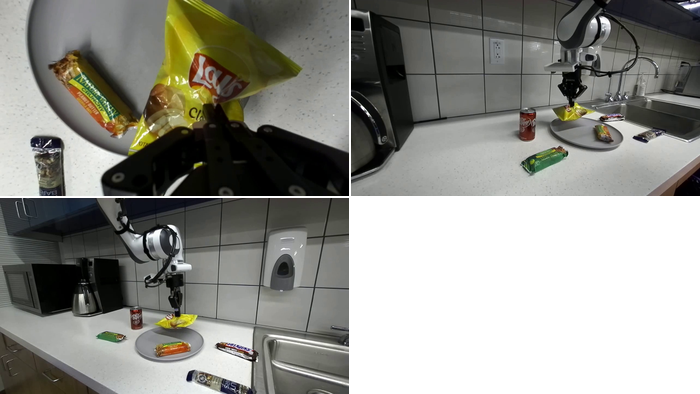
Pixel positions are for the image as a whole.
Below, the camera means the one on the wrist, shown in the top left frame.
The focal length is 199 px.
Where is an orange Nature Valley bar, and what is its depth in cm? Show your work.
Position in the image: (92, 95)
Edge pixels: (62, 58), (126, 131)
Apparent span = sqrt((126 - 62)^2 + (131 - 58)^2) = 97 px
Actual span: about 11.7 cm
Depth = focal length * actual span / apparent span = 199 * 11.7 / 97 = 24.0 cm
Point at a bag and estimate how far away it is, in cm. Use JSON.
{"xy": [177, 62], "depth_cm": 16.1}
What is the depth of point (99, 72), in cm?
24.9
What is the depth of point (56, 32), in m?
0.23
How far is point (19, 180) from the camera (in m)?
0.35
